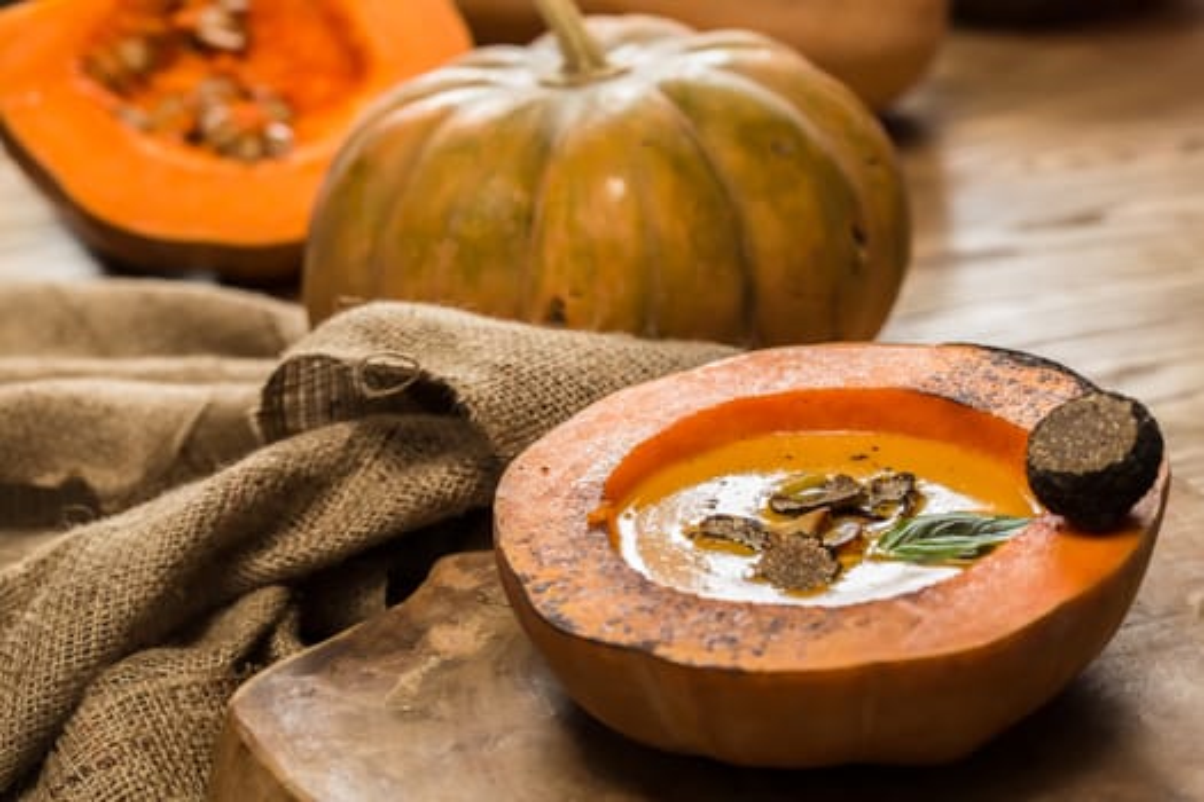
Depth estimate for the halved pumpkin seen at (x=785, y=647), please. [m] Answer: 0.775 m
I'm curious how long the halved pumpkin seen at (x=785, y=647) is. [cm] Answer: 18.0 cm
